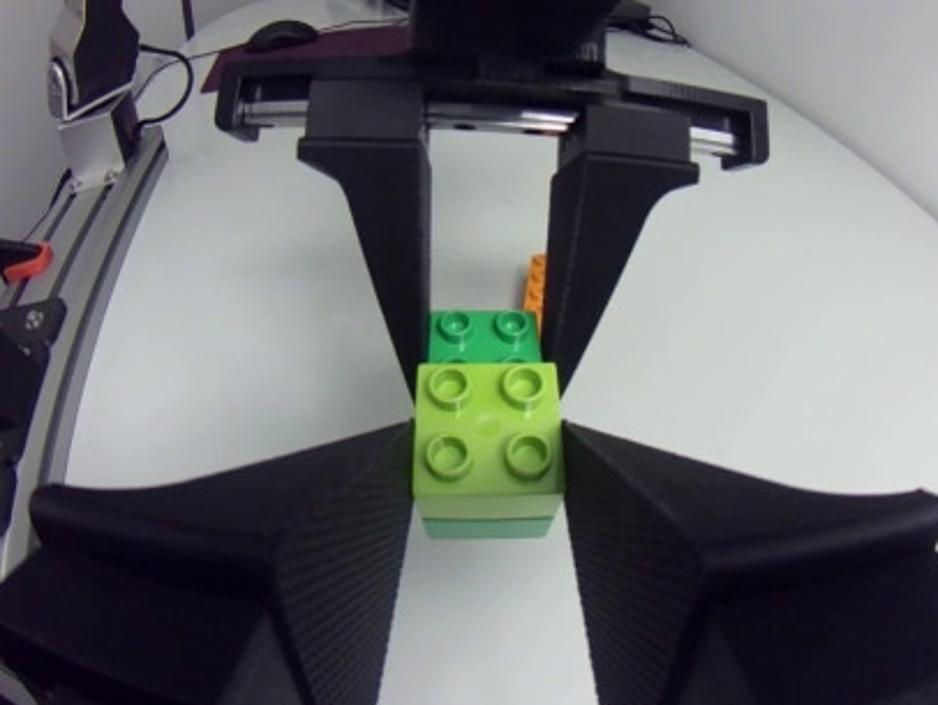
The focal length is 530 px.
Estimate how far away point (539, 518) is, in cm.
12.2
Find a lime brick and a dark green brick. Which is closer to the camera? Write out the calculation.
Lime brick: at (488, 440), depth ≈ 11.5 cm
Dark green brick: at (481, 334), depth ≈ 14.4 cm
Compare the depths: 11.5 < 14.4
Closer: lime brick
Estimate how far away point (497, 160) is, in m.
0.472
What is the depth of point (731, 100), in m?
0.138
